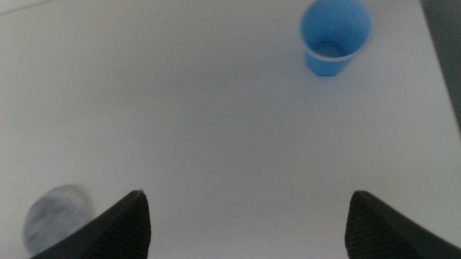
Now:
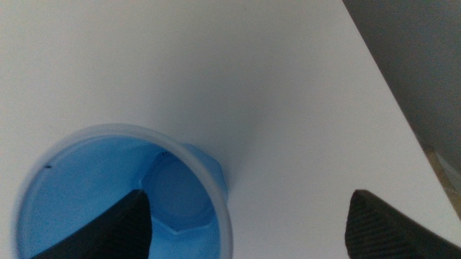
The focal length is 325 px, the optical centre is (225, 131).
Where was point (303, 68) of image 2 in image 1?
[389, 24]
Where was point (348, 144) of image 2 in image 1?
[402, 57]
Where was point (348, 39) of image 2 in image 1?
[411, 17]
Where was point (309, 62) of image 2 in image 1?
[392, 22]
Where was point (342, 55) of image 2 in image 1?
[407, 22]
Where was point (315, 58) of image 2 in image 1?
[395, 21]
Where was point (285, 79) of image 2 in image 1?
[380, 26]
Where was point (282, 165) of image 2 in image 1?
[370, 59]
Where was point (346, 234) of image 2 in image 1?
on the gripper
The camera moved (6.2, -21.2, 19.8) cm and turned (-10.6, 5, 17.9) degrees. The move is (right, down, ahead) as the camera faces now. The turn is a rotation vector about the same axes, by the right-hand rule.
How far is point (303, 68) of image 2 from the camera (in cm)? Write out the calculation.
Same point in image 1: (389, 24)
Lens distortion: small
Without the rotation = (389, 24) rotated by (10.6, -5, -17.9) degrees = (317, -87)
Disparity in y = -87 − 68 = -155 px
Pixels from centre = -87 − 131 = -218 px
Depth = (focal length × move down − pixels from centre × move ahead) / disparity = (325 × (-21.2) − (-218) × 19.8) / (-155) = (-6890 − (-4316.4)) / (-155) = -2573.6 / (-155) = 16.6 cm
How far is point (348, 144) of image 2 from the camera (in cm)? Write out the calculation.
Same point in image 1: (402, 57)
Lens distortion: small
Without the rotation = (402, 57) rotated by (10.6, -5, -17.9) degrees = (338, -54)
Disparity in y = -54 − 144 = -198 px
Pixels from centre = -54 − 131 = -185 px
Depth = (focal length × move down − pixels from centre × move ahead) / disparity = (325 × (-21.2) − (-185) × 19.8) / (-198) = (-6890 − (-3663)) / (-198) = -3227 / (-198) = 16.3 cm
